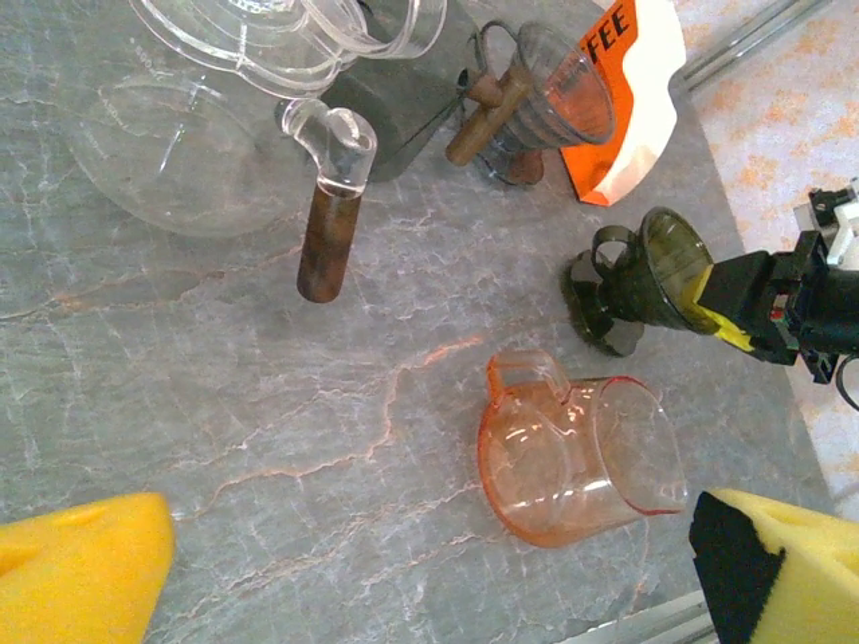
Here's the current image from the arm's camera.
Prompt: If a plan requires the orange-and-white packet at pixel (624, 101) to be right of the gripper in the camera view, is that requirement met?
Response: yes

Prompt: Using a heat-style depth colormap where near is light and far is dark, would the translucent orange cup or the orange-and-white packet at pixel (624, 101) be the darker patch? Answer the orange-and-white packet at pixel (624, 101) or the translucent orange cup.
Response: the orange-and-white packet

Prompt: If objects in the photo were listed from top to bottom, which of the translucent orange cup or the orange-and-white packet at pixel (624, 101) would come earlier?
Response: the orange-and-white packet

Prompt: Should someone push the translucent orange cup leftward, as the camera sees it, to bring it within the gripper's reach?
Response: yes

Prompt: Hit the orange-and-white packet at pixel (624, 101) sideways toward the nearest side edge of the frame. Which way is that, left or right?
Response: right

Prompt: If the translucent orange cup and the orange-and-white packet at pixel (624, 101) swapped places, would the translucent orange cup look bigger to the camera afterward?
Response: no

